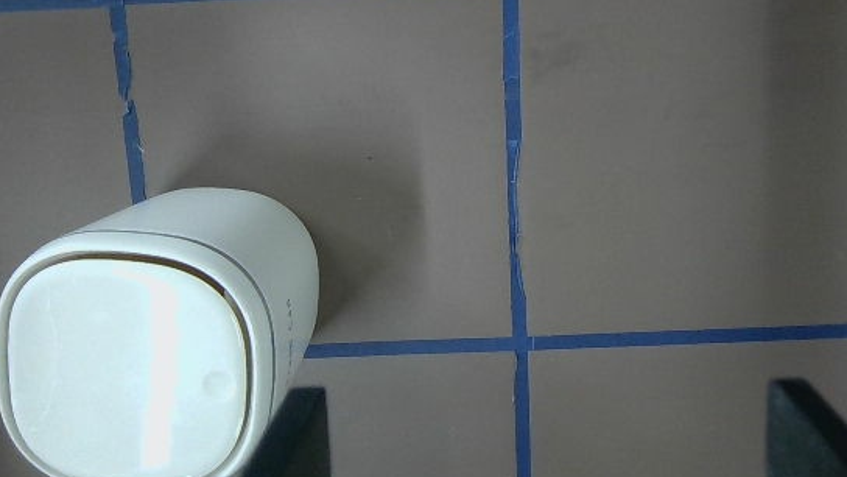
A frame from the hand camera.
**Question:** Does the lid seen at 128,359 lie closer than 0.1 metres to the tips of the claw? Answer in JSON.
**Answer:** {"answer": false}

